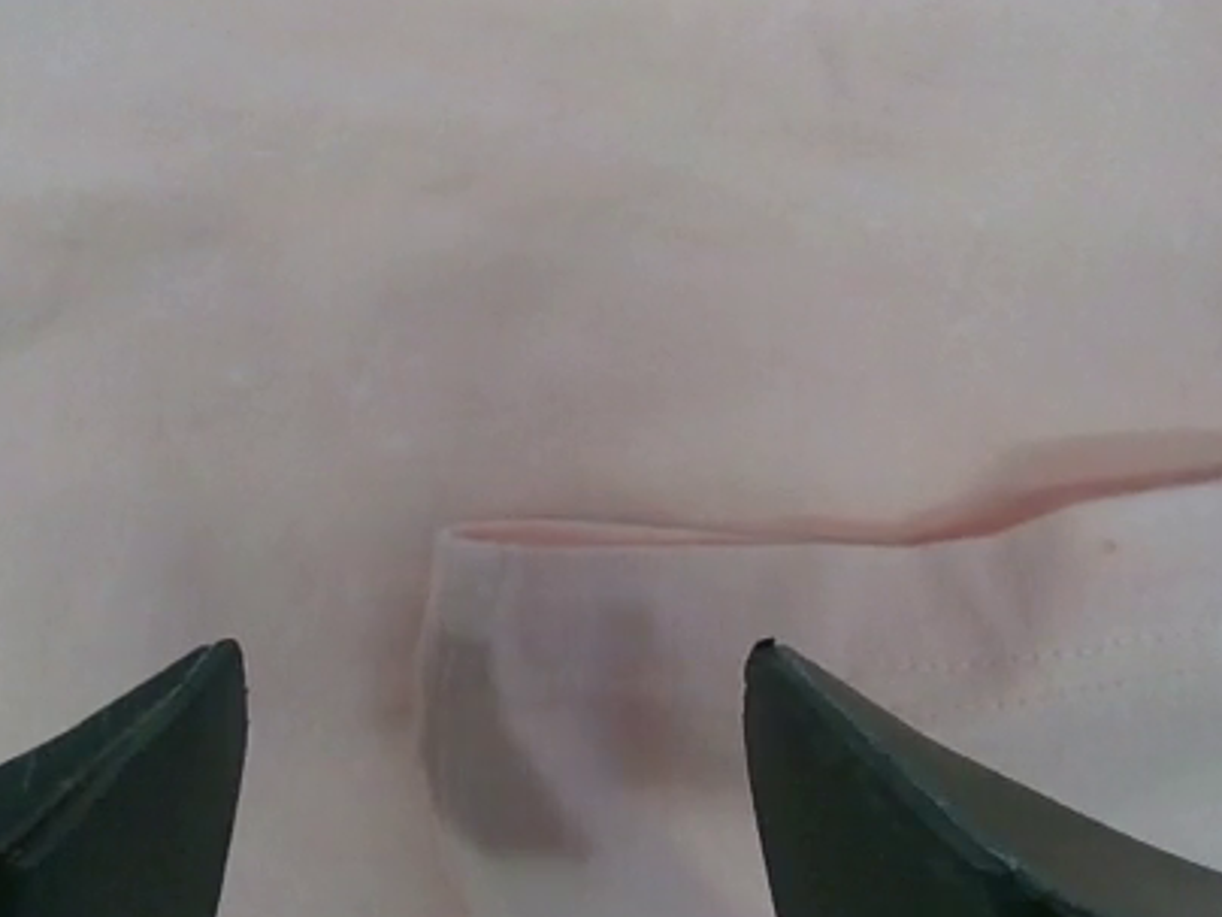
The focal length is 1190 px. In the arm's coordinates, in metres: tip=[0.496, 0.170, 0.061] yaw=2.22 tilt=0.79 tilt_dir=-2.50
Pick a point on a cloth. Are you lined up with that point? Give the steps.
Cloth: at (98, 213)
Going straight down, the gripper lands at: (493, 624)
Error right in the picture ≈ -0.059 m
Error up in the picture ≈ 0.064 m
Picture right, in the arm's axes = (cos(yaw), sin(yaw)) = (cos(2.22), sin(2.22)) = (-0.605, 0.797)
Picture up, in the arm's axes = (-sin(yaw), cos(yaw)) = (-0.797, -0.605)
Move = error right · picture right + error up · picture up = -0.059 · (-0.605, 0.797) + 0.064 · (-0.797, -0.605) = (-0.015, -0.086) m
New position = tip + move = (0.496, 0.170) + (-0.015, -0.086) = (0.481, 0.084) m
Distance to move = √((-0.015)² + (-0.086)²) = 0.087 m
Lined up (within 0.02 m)? 0.087 ≥ 0.02, so no
